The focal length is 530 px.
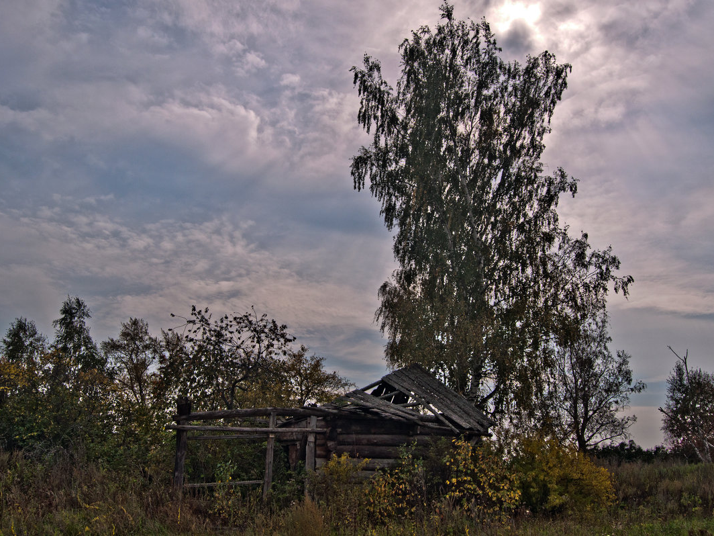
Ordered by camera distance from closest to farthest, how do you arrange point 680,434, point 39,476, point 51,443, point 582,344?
point 39,476 < point 51,443 < point 582,344 < point 680,434

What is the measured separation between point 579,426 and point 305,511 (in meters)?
19.1

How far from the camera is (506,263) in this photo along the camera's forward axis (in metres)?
20.3

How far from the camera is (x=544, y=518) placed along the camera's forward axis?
11721 millimetres

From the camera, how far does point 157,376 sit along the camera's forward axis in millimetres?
20958

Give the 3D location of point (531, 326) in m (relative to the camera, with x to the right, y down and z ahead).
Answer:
(6.37, 2.11, 19.50)

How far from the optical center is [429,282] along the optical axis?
20508 millimetres

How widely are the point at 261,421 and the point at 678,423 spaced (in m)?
25.4

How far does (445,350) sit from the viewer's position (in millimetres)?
18830

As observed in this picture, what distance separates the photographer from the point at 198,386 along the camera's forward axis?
20430mm

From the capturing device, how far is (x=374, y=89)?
22.9m

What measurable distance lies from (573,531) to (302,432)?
6136mm

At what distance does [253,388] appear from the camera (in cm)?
2015

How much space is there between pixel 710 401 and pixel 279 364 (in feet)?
74.8

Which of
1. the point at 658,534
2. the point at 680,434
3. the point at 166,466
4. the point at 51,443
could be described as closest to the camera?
the point at 658,534

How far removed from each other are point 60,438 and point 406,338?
13016 millimetres

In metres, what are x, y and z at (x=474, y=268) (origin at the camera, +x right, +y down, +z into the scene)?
(4.41, 0.01, 19.97)

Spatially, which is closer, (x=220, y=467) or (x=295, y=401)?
(x=220, y=467)

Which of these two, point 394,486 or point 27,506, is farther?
point 394,486

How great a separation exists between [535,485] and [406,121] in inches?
599

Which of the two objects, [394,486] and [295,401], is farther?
[295,401]

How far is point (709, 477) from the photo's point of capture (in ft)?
54.6

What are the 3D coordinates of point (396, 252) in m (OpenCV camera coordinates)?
(1.65, -0.67, 22.34)
